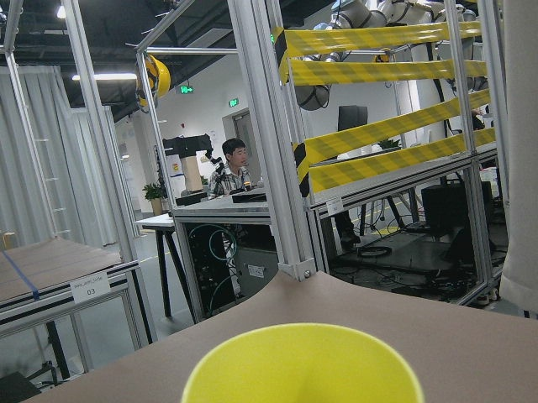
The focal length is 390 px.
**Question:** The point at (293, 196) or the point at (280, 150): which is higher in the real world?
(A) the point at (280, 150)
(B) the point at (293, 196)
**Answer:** (A)

